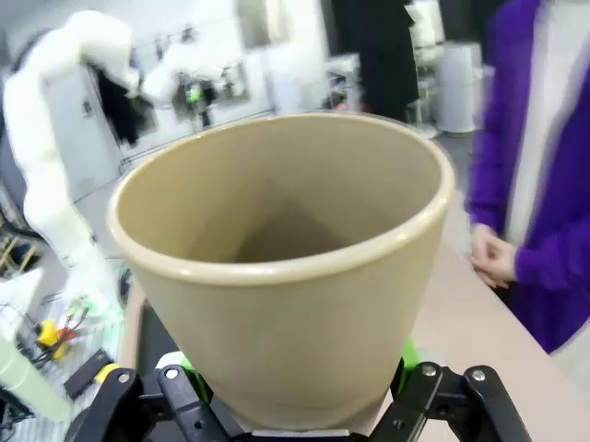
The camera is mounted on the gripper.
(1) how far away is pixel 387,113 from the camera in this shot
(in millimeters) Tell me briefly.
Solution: The z-distance from the camera to pixel 387,113 is 2143 millimetres.
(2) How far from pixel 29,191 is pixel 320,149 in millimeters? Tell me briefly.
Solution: The distance from pixel 320,149 to pixel 29,191 is 760 millimetres.
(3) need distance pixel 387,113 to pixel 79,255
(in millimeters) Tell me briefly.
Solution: Pixel 387,113 and pixel 79,255 sit about 2031 millimetres from each other.
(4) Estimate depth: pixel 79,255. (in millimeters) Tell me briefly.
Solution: The depth of pixel 79,255 is 711 millimetres.
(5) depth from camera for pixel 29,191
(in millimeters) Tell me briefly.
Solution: The camera is separated from pixel 29,191 by 570 millimetres.
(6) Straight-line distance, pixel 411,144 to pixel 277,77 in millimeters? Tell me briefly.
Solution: Taking depth into account, pixel 411,144 and pixel 277,77 are 4025 millimetres apart.
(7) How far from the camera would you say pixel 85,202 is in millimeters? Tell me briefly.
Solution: The camera sees pixel 85,202 at a depth of 3514 millimetres.
